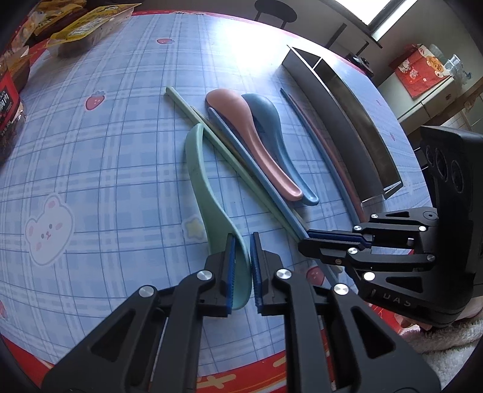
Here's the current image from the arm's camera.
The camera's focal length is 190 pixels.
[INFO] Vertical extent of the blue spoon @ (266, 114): 1.8 centimeters.
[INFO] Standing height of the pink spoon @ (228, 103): 1.8 centimeters.
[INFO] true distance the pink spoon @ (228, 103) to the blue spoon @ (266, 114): 4.0 centimeters.
